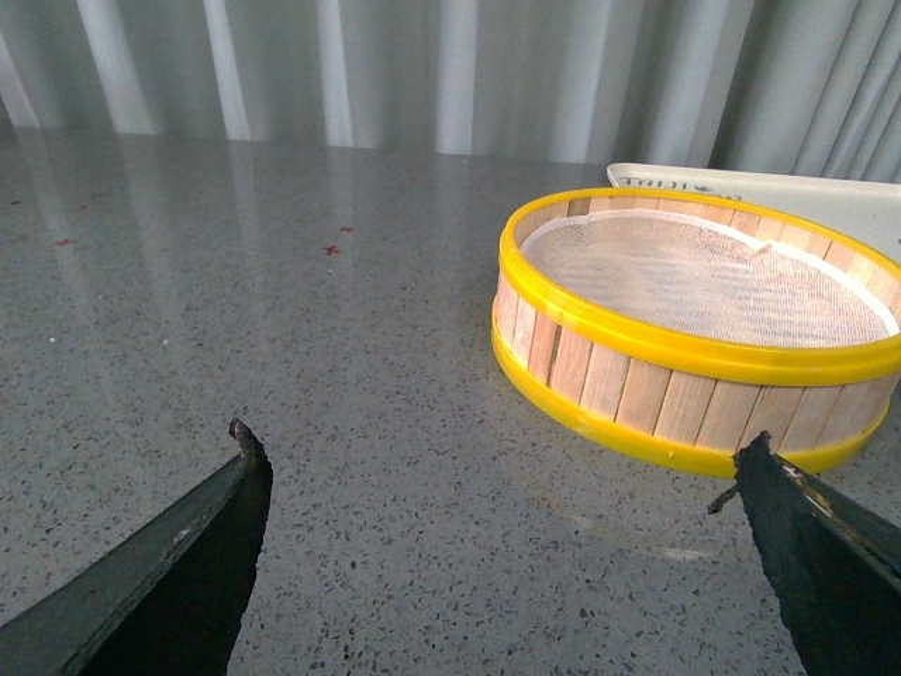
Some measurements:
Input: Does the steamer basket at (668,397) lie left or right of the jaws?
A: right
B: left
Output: A
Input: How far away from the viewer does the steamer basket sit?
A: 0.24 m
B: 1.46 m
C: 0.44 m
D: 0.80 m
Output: A
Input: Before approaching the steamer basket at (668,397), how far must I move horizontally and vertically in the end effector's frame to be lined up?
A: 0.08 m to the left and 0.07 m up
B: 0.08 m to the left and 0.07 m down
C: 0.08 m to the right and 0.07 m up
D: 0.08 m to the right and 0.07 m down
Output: D
